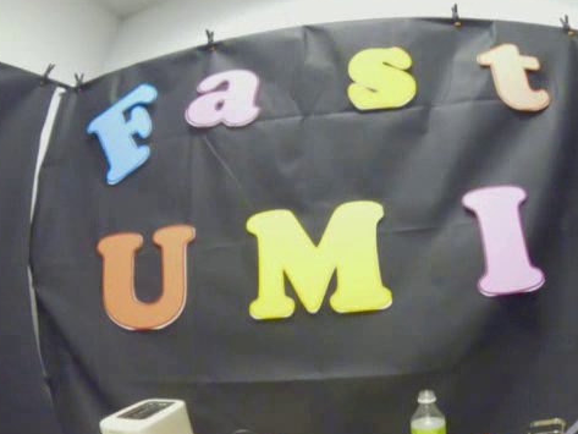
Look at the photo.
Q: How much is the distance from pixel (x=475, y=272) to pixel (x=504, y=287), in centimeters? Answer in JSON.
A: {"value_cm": 8.3}
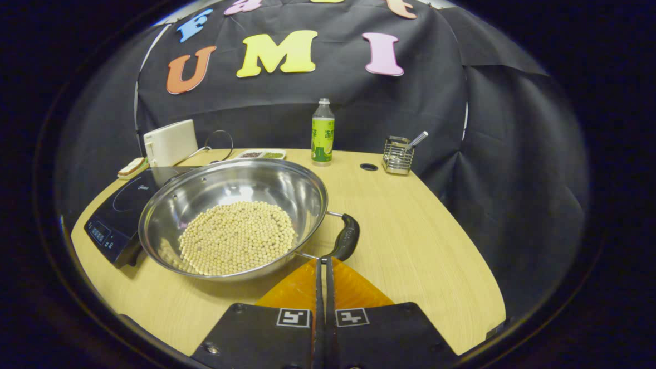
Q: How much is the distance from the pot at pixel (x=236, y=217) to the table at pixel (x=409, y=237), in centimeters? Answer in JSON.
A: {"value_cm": 28.5}
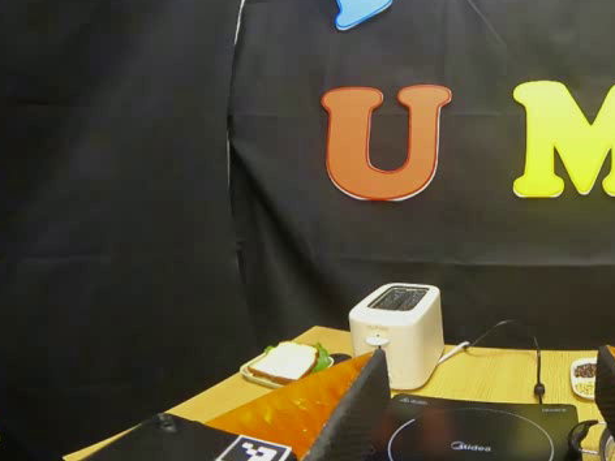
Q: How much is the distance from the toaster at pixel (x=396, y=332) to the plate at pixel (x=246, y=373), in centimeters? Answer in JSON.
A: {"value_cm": 27.9}
